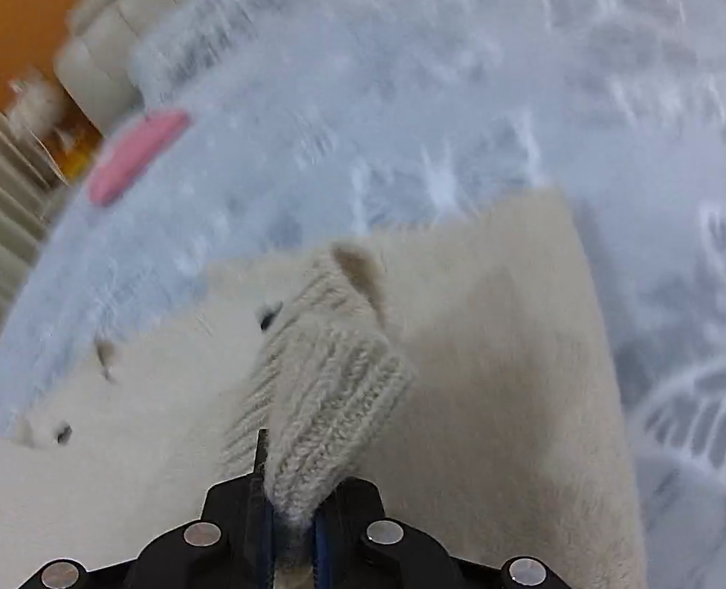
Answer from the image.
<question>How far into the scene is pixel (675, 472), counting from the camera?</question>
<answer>0.118 metres.</answer>
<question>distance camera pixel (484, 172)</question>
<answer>0.258 metres.</answer>
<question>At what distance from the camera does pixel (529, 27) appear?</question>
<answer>0.348 metres.</answer>
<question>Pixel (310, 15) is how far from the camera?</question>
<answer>0.835 metres.</answer>
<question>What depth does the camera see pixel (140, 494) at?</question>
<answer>0.226 metres.</answer>
